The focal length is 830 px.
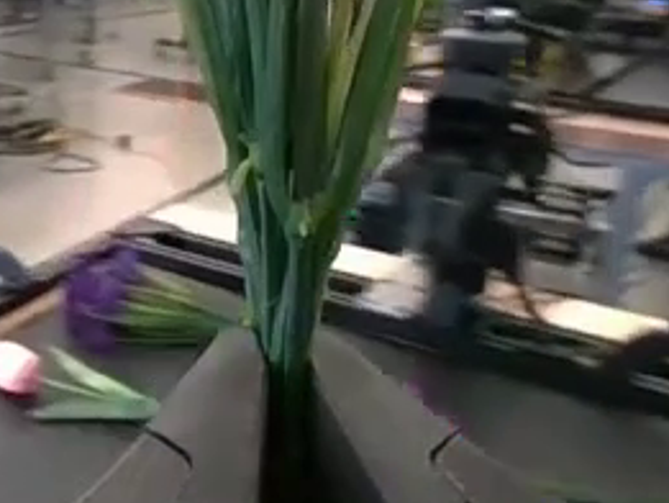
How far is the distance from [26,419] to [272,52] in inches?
23.20

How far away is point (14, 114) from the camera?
4.75 meters

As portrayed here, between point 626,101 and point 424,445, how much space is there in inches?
74.66

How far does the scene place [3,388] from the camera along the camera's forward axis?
634 mm

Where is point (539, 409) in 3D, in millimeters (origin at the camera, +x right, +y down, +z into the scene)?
(162, 127, 707)

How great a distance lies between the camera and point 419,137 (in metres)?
0.59

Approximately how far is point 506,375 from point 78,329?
38.0cm

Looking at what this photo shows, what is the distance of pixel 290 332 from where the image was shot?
10.0cm

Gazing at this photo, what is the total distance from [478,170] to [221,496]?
1.777 ft

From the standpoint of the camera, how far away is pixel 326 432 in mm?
81

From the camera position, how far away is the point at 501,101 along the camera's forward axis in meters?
0.58

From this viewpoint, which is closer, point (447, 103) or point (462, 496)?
point (462, 496)

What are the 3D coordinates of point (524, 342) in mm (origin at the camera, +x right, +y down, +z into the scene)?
(164, 80, 774)

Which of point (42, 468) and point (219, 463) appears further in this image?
point (42, 468)

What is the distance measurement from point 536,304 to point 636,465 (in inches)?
8.75

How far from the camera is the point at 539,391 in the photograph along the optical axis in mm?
733

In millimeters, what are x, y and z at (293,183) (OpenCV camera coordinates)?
(-5, -8, 96)

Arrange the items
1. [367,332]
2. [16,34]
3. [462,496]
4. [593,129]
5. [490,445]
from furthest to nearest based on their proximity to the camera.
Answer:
1. [16,34]
2. [593,129]
3. [367,332]
4. [490,445]
5. [462,496]

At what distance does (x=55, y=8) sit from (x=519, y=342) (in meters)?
5.28

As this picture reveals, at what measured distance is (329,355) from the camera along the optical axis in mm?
96

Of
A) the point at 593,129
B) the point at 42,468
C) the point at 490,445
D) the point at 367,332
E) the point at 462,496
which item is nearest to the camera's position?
the point at 462,496

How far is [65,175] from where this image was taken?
12.843 ft

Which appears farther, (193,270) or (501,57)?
(193,270)
